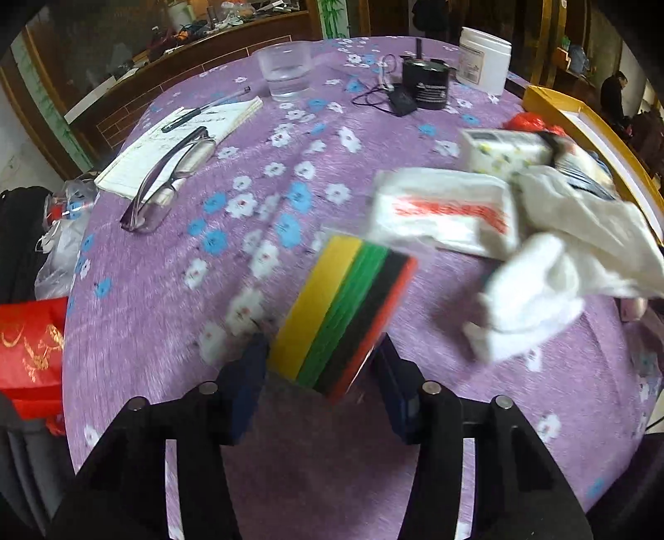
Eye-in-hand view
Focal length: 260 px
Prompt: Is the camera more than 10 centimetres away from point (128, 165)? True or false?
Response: true

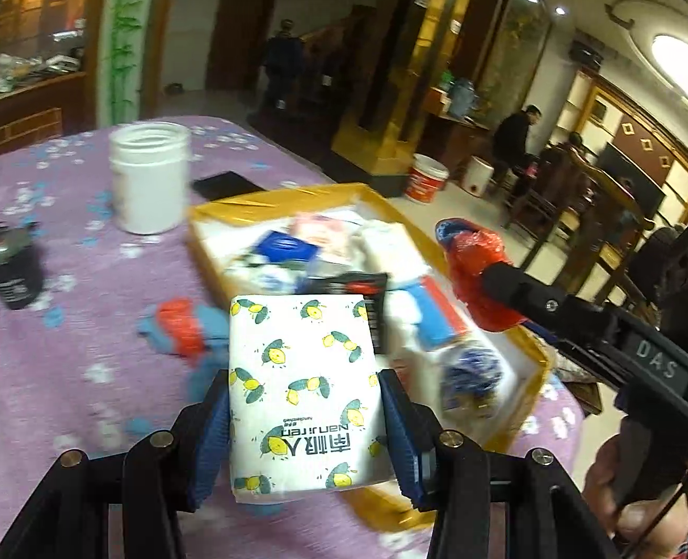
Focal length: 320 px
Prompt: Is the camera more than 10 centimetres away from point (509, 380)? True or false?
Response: true

